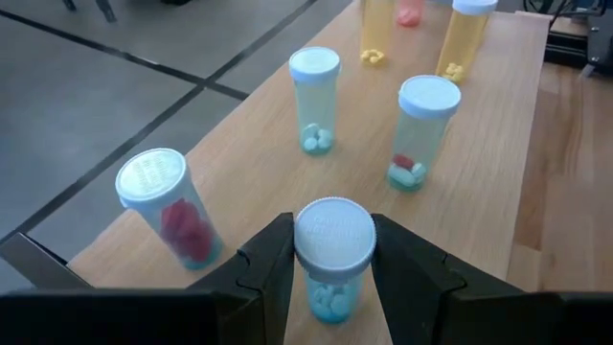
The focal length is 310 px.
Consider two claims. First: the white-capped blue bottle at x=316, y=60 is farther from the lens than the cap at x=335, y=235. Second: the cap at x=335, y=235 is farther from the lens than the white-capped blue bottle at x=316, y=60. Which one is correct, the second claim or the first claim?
the first claim
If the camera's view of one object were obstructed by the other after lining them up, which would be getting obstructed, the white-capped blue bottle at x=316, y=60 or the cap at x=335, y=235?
the white-capped blue bottle
